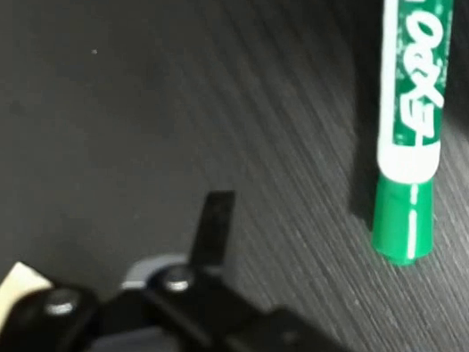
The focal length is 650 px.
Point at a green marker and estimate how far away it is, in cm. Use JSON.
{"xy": [422, 24], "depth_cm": 15.8}
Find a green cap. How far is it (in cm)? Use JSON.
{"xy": [405, 220], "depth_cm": 17.8}
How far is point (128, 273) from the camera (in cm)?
20.2
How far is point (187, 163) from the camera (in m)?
0.19
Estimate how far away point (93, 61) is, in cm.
18.0
